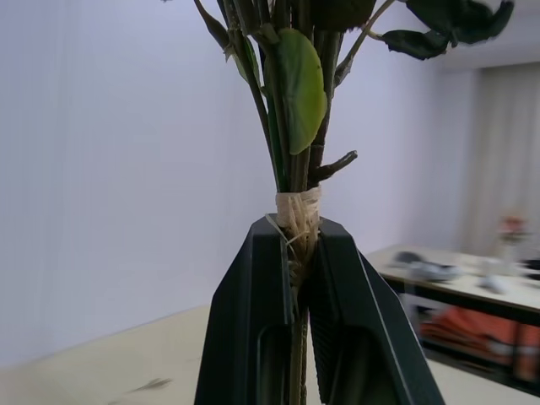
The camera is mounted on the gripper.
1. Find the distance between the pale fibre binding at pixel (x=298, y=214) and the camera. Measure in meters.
0.078 m.
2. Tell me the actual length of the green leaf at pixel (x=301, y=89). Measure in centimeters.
2.5 cm.
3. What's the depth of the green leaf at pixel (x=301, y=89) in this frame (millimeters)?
75 mm.
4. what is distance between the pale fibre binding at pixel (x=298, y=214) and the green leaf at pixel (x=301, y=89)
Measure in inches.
1.1 in.
